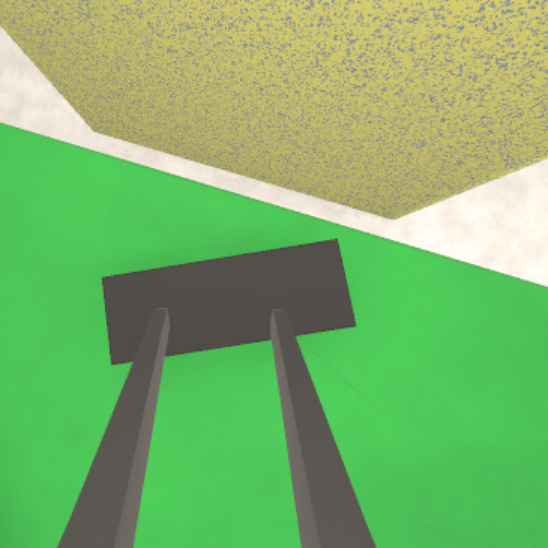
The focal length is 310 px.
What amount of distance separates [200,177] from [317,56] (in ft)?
1.539

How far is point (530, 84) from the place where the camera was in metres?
0.336

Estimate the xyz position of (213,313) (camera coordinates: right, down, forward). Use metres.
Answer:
(-0.027, 0.015, 0.130)

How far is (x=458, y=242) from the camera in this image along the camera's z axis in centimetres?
83.7

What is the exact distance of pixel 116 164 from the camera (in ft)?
0.470

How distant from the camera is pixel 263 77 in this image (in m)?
0.388

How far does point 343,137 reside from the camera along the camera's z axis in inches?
19.43

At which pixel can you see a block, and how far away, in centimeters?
(230,299), 13.1 centimeters

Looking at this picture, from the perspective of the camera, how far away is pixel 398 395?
0.162 m

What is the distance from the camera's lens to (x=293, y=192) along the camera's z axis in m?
0.779

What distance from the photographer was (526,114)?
14.89 inches

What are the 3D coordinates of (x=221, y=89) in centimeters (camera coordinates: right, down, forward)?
(-8.3, -27.8, 42.9)
